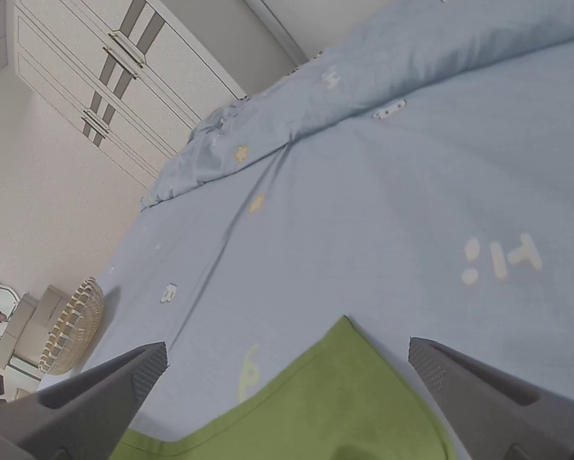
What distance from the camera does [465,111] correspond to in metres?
0.218

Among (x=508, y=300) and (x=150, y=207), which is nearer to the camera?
(x=508, y=300)

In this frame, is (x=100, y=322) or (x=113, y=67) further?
(x=113, y=67)

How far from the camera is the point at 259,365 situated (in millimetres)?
198

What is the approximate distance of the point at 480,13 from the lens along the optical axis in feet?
0.685

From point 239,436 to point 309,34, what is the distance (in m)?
1.533

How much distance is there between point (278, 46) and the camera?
1.198 m

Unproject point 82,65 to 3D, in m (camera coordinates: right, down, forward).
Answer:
(-1.180, -0.941, 1.071)

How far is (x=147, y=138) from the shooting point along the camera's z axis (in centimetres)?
148.5

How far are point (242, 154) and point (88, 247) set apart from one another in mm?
3208

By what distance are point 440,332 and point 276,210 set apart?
23.7 centimetres

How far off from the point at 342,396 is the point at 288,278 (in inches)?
4.92

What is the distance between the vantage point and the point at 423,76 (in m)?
0.280

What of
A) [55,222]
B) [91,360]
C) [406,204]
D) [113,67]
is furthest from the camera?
[55,222]

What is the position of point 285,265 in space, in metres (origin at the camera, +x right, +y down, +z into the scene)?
(-0.002, 0.035, 0.257)

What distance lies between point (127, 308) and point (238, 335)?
0.359m

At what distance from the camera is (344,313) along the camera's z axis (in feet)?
0.598

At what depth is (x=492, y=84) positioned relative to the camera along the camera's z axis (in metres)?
0.213

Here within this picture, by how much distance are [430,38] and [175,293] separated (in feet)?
1.648

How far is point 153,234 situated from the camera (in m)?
0.664

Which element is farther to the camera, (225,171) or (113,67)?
(113,67)

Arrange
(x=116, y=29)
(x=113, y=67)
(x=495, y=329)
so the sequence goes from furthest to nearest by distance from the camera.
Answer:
(x=113, y=67), (x=116, y=29), (x=495, y=329)

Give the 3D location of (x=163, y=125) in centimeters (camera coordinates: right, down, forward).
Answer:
(-70.8, -59.4, 133.0)
